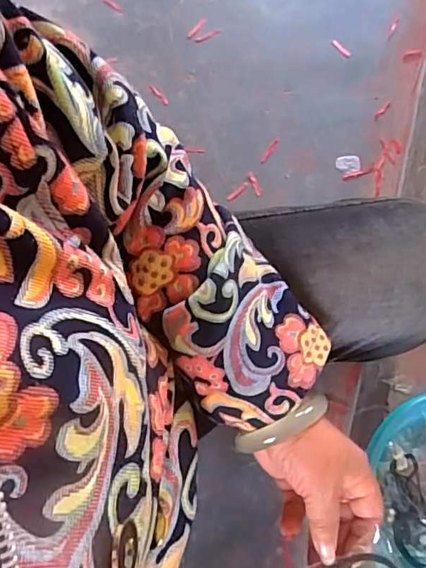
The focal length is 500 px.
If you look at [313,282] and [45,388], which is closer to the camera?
[45,388]

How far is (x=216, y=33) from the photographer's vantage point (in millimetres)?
1024

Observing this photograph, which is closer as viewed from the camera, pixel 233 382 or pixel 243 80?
pixel 233 382

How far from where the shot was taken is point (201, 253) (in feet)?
1.119

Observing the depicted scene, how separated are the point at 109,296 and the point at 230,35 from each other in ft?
3.122

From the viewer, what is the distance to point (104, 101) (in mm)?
278

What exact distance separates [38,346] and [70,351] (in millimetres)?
16

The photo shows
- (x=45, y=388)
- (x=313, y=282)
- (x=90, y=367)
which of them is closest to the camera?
(x=45, y=388)

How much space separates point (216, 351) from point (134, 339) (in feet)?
0.350

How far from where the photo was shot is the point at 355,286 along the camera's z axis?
0.390m

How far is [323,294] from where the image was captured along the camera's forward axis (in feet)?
1.302

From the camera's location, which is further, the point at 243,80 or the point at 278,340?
the point at 243,80

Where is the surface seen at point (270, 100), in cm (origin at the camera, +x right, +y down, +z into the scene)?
(11.5, -36.8, 97.6)

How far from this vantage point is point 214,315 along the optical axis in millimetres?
345

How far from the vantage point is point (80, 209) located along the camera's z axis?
0.769ft

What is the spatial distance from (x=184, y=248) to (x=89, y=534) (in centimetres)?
18.0

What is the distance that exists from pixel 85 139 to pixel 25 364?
10.9 cm

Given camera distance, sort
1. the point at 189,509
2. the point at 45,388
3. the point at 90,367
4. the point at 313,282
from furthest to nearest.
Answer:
the point at 313,282
the point at 189,509
the point at 90,367
the point at 45,388

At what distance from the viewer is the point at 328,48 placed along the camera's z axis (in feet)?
3.305

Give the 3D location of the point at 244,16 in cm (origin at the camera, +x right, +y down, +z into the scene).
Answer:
(6.8, -57.5, 103.8)

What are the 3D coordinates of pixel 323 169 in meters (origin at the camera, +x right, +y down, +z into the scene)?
(0.209, -0.216, 0.931)

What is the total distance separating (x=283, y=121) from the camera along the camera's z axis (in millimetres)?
960

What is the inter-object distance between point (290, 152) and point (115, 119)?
70.9 centimetres
